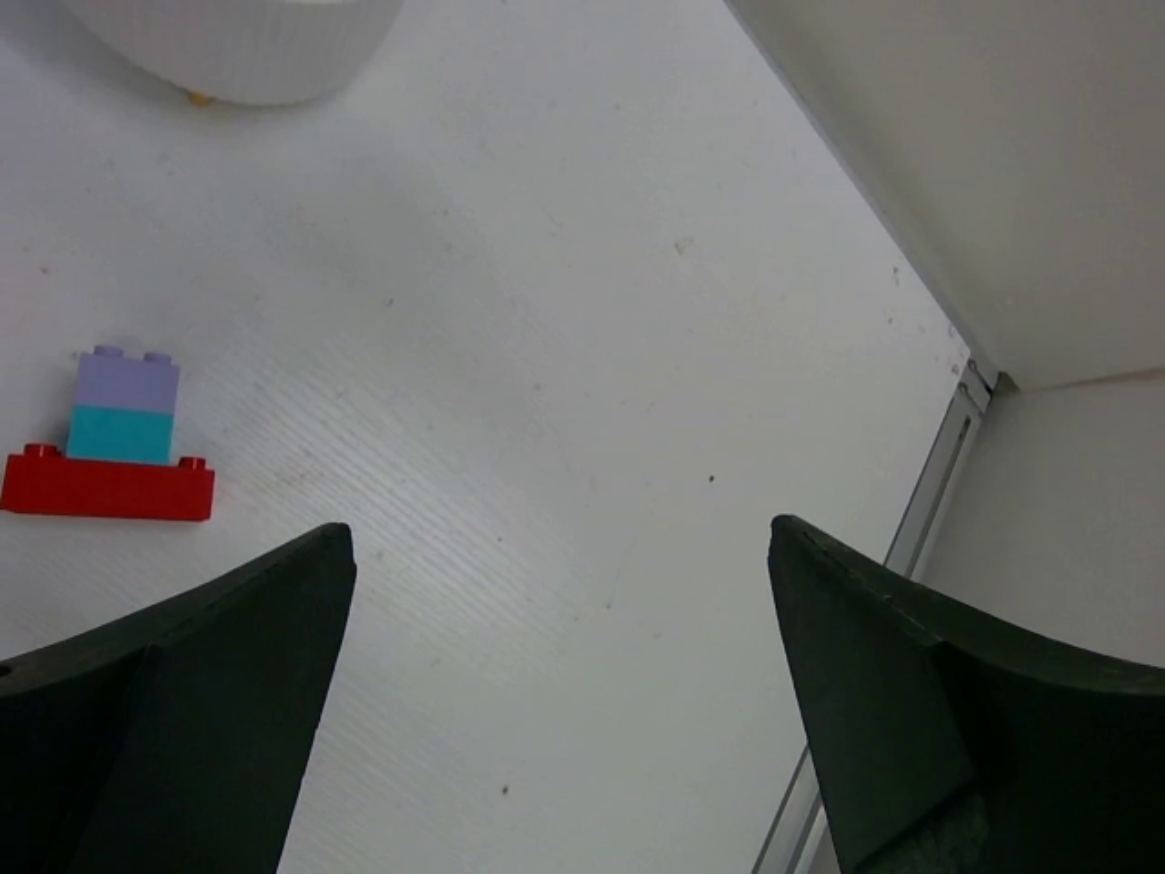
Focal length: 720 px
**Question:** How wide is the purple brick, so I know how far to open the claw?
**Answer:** 1.8 centimeters

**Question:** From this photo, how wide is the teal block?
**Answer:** 1.8 centimeters

